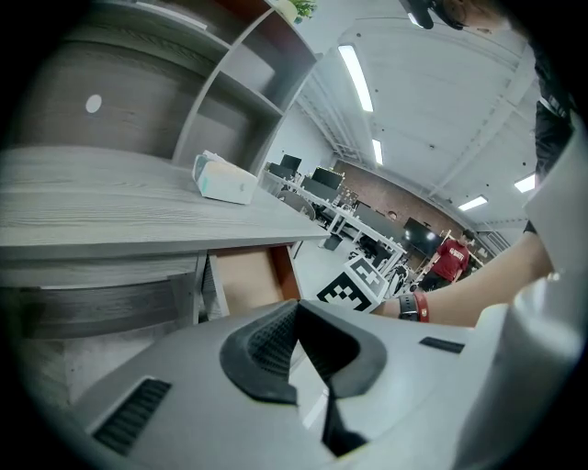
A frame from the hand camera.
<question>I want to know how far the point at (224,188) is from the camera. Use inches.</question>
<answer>Close to 7.8 inches.</answer>
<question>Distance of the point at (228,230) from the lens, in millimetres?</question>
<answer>I'd say 144 millimetres.</answer>
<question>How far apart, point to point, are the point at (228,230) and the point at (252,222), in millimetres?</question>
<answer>Best guess: 52 millimetres.</answer>
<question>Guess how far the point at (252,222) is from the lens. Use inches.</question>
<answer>Approximately 7.6 inches.</answer>
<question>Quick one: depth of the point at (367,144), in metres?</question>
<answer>Roughly 3.198 metres.</answer>
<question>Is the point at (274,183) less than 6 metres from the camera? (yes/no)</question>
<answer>yes</answer>
